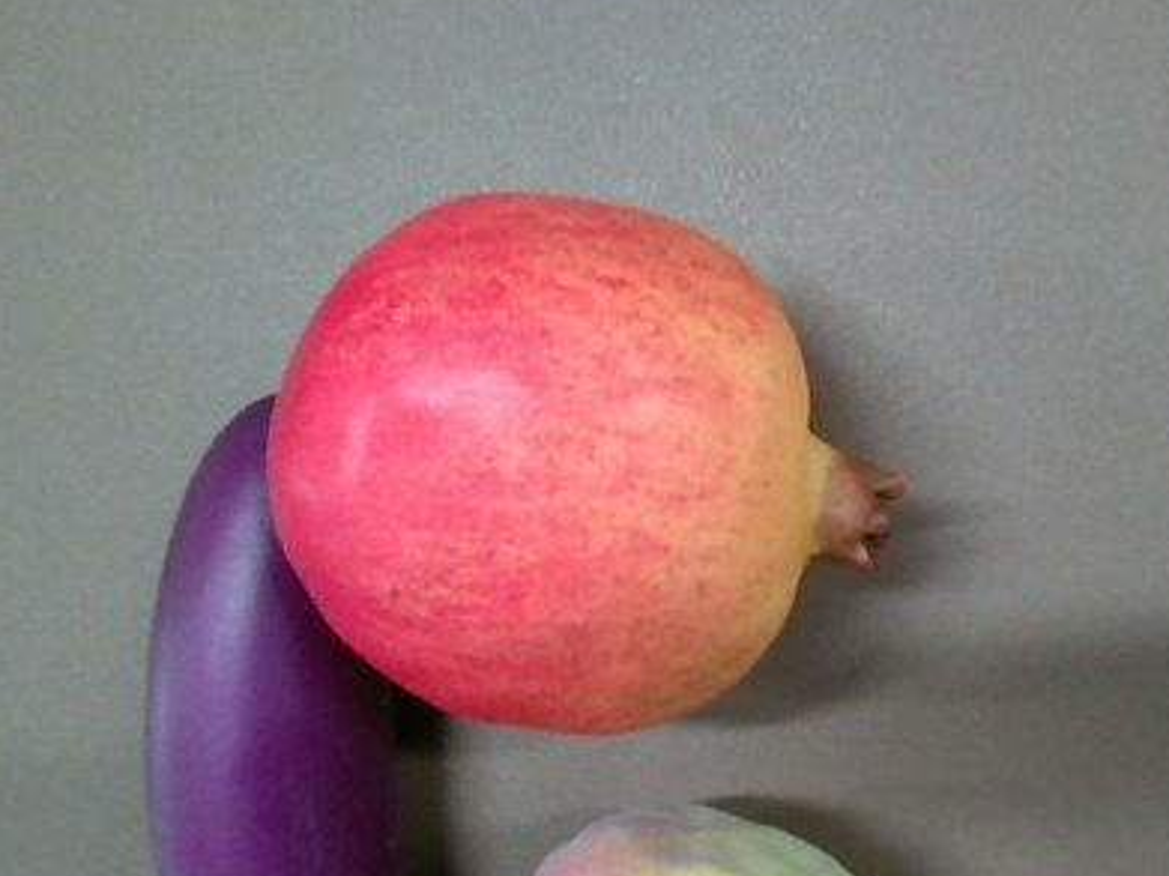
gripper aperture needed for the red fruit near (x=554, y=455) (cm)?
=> 7.3 centimetres
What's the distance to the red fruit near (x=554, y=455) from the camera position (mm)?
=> 138 millimetres
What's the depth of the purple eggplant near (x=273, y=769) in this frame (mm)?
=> 180 millimetres
